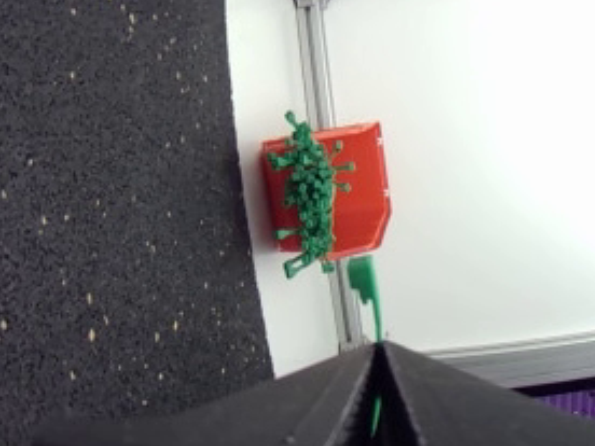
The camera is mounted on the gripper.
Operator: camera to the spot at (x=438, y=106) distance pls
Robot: roughly 0.794 metres
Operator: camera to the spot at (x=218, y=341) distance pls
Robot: roughly 0.394 metres
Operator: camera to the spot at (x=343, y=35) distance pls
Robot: roughly 0.819 metres
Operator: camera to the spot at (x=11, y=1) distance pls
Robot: roughly 0.198 metres
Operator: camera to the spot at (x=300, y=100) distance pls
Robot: roughly 0.784 metres
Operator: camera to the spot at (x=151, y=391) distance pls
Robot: roughly 0.294 metres
